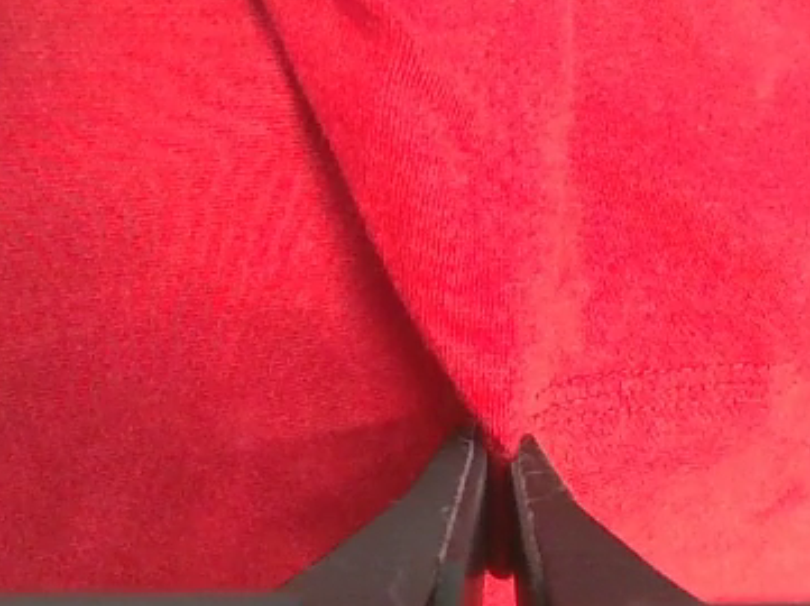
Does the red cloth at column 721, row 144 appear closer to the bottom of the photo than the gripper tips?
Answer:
No.
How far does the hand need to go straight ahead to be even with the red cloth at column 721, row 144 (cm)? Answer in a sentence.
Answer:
Moving straight along its axis, the tool tip reaches the level of the red cloth at column 721, row 144 after 4.8 cm.
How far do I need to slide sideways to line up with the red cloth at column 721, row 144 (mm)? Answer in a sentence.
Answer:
Measured sideways from the fingers, the position of the red cloth at column 721, row 144 is 41 mm right.
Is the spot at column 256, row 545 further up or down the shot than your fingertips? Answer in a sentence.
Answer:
The spot at column 256, row 545 is further down in the shot.
